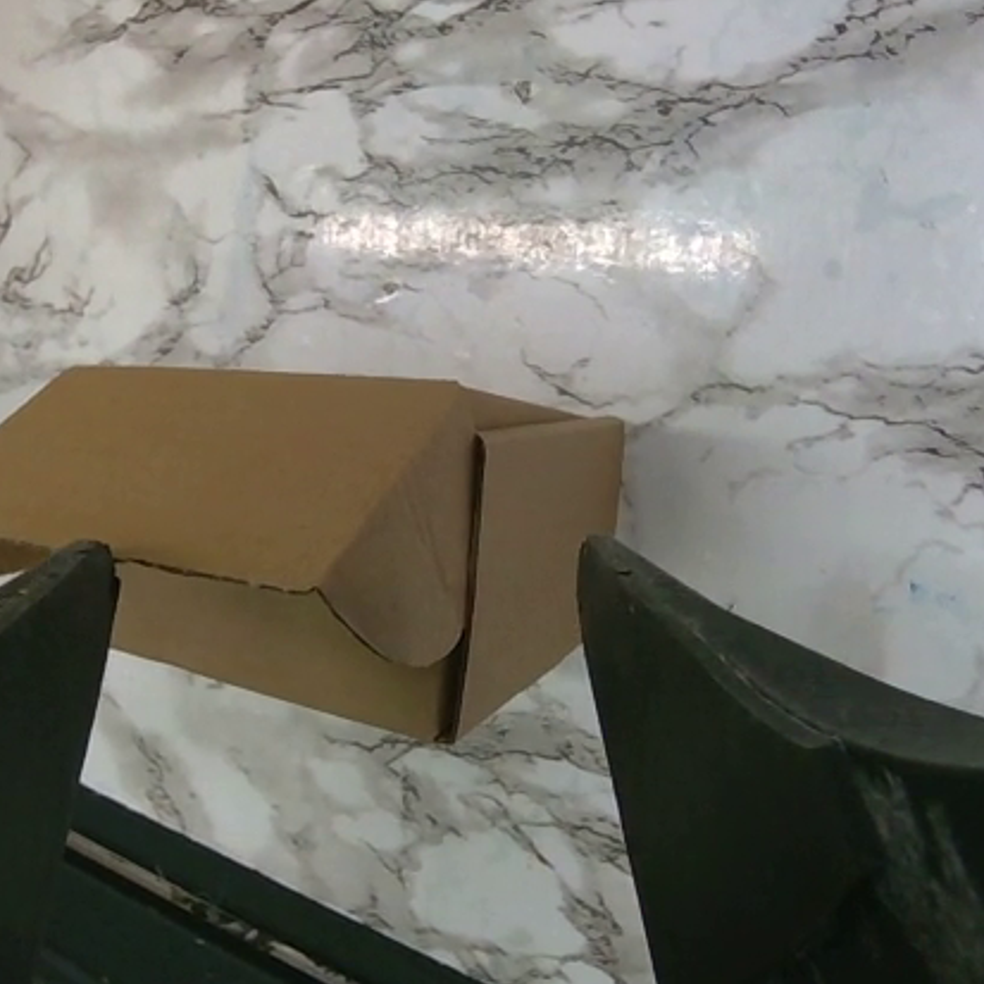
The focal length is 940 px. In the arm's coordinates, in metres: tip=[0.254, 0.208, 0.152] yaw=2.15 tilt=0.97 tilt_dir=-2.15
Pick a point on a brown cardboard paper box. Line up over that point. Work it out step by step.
Brown cardboard paper box: at (344, 546)
Going straight down, the gripper lands at: (342, 562)
Error right in the image ~ 0.004 m
Error up in the image ~ 0.003 m
Image right, in the arm's axes = (cos(yaw), sin(yaw)) = (cos(2.15), sin(2.15)) = (-0.547, 0.837)
Image up, in the arm's axes = (-sin(yaw), cos(yaw)) = (-0.837, -0.547)
Move = error right * image right + error up * image up = 0.004 * (-0.547, 0.837) + 0.003 * (-0.837, -0.547) = (-0.005, 0.002) m
Target = tip + move = (0.254, 0.208) + (-0.005, 0.002) = (0.249, 0.210) m
Length of the move = sqrt((-0.005)**2 + 0.002**2) = 0.005 m
Lined up before the move (within 0.02 m)? 0.005 < 0.02, so yes
